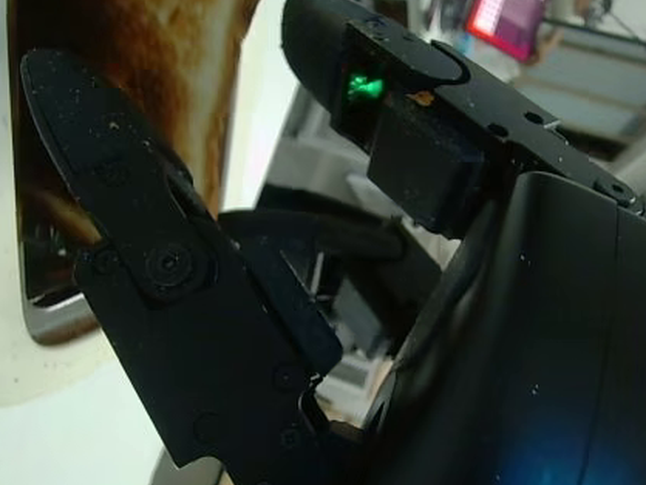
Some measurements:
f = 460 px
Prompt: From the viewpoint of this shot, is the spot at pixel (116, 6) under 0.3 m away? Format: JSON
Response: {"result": true}

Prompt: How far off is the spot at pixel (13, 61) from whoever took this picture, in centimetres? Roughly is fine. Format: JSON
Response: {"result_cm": 11}

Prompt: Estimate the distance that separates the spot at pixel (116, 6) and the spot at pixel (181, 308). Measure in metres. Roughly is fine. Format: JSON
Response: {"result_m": 0.09}

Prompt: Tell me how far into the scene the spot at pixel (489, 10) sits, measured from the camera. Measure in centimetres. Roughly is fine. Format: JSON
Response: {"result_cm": 136}

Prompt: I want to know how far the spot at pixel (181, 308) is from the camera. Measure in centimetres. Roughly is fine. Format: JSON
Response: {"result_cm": 7}

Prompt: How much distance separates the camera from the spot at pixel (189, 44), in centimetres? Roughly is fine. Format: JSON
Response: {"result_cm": 12}

